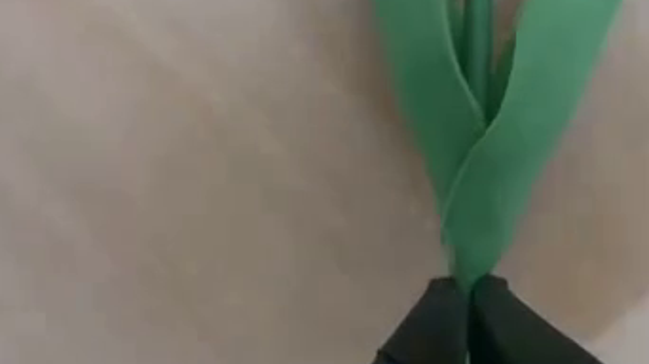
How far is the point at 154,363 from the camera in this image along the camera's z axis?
12.7 cm

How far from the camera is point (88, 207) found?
121 millimetres

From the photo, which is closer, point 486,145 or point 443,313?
point 443,313

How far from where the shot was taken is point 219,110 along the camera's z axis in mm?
116

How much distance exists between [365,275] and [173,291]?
0.121 ft

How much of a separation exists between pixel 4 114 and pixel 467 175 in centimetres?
8.3

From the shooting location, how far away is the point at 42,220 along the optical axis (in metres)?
0.122

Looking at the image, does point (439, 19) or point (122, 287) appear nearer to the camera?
point (439, 19)

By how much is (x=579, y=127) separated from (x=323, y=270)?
57 millimetres

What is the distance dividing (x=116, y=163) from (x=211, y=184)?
1.7cm

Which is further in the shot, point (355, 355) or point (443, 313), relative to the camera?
point (355, 355)

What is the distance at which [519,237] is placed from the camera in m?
0.119

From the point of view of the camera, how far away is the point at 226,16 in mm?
113

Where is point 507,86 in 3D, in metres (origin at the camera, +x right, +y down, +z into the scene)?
(0.032, -0.017, 0.106)

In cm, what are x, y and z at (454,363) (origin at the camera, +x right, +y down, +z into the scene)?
(1.5, 2.1, 7.0)

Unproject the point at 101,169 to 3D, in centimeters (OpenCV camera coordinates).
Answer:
(-4.0, -0.2, 11.9)

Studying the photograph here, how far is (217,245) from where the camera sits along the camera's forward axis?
0.398 feet

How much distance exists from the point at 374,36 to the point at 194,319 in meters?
0.065

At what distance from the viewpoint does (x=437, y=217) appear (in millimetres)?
118

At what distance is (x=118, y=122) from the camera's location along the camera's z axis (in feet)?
0.386
